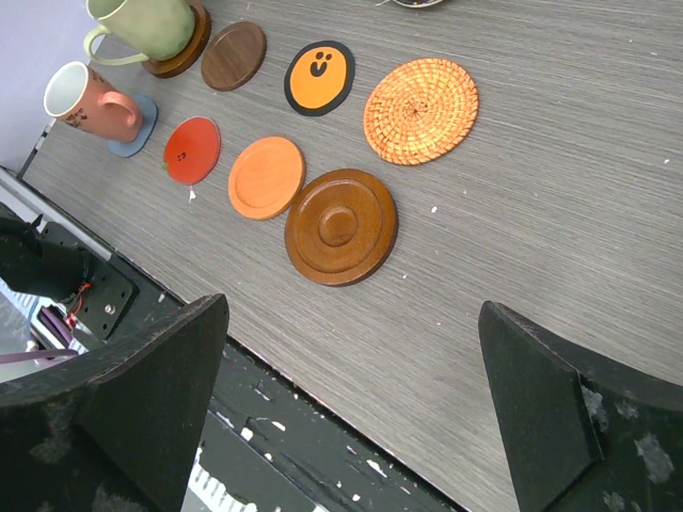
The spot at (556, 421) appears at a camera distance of 9.0 centimetres.
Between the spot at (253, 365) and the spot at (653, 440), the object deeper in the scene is the spot at (253, 365).
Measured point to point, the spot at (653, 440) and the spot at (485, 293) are 30.3 centimetres apart.
